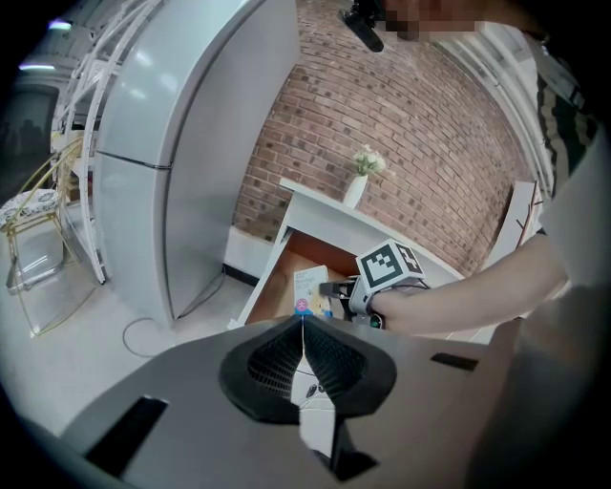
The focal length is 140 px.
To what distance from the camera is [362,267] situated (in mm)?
222

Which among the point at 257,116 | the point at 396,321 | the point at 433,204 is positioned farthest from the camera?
the point at 433,204

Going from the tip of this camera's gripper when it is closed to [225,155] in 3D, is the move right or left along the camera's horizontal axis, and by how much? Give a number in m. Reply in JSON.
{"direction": "left", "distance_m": 0.321}

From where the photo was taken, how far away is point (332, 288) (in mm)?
274

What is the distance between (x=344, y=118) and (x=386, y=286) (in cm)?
91.0

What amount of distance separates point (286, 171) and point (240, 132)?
340 millimetres

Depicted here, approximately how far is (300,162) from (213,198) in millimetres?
502

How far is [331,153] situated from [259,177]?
445 millimetres

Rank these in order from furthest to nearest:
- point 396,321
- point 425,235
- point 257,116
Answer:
1. point 425,235
2. point 257,116
3. point 396,321

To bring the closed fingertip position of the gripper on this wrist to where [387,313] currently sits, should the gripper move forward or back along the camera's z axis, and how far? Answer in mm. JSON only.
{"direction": "forward", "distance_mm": 76}

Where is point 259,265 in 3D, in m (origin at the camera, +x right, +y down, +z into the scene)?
(-0.306, 0.142, 0.974)

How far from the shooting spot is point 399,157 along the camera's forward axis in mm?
692

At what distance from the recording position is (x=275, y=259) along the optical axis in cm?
31.7

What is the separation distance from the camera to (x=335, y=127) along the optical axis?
66.7 cm

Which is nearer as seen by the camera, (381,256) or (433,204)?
(381,256)

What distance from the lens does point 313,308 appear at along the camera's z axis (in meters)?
0.315

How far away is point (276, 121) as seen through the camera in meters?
0.670

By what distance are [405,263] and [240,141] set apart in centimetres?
73.5

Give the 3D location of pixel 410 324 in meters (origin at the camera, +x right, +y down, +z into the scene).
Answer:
(0.151, 0.110, 0.159)

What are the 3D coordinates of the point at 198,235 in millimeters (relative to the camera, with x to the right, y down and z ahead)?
(-454, -45, 543)

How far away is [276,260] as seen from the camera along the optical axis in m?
0.315

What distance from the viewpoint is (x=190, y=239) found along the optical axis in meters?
0.496

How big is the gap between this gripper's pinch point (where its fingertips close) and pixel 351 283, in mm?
157

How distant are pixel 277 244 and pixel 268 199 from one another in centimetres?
58.8

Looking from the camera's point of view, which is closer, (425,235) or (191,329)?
(191,329)

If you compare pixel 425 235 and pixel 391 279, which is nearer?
pixel 391 279

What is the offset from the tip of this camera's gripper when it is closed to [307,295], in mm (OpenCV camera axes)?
(3, 67, 226)
